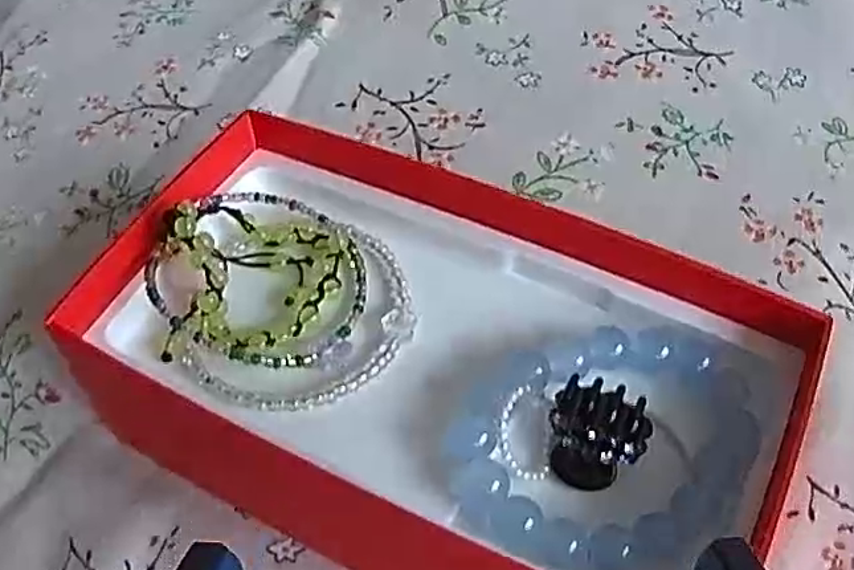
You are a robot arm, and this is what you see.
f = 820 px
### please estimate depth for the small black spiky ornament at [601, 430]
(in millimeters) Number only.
178

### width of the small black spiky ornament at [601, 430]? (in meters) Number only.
0.023

